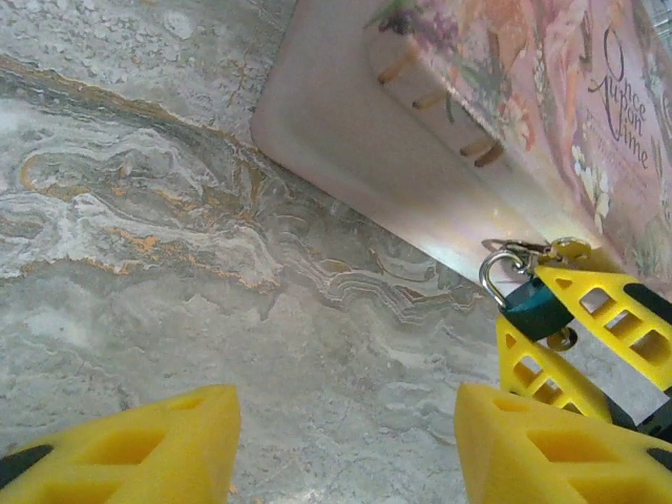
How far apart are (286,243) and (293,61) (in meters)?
0.071

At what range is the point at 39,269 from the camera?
0.121m

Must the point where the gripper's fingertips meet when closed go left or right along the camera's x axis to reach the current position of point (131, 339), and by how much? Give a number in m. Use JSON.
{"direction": "left", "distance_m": 0.070}

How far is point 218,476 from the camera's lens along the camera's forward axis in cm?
8.1

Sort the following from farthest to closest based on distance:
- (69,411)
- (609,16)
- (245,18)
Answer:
(609,16)
(245,18)
(69,411)

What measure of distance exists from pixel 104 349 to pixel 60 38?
0.100 m

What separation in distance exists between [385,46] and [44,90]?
105 mm

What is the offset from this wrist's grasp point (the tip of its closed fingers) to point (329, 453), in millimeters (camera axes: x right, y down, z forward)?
(-6, 51, 84)

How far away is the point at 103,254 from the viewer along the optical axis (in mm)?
131

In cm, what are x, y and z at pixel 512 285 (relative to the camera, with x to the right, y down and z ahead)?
(8.6, 1.6, 20.7)

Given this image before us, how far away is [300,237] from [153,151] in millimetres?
66

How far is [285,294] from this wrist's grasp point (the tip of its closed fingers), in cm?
8.4

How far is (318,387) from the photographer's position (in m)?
0.176

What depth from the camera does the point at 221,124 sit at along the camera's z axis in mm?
161

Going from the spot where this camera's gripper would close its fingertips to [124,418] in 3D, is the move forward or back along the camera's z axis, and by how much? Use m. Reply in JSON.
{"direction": "back", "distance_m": 0.019}

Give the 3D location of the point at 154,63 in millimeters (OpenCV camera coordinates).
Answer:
(-67, -68, 147)

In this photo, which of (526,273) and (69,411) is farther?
(526,273)

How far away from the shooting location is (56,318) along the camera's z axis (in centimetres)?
12.2

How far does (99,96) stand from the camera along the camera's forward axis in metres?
0.135

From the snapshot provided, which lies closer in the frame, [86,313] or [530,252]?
[86,313]

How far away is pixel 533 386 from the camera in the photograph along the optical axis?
0.168 metres

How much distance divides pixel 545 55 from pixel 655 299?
0.098 meters

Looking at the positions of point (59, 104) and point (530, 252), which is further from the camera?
point (530, 252)

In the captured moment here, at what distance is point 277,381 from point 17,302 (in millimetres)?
91

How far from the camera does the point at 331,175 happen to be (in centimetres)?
17.1

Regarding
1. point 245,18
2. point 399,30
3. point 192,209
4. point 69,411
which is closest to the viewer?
point 399,30

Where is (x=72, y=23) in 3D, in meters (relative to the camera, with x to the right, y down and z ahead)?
(-0.087, -0.074, 0.132)
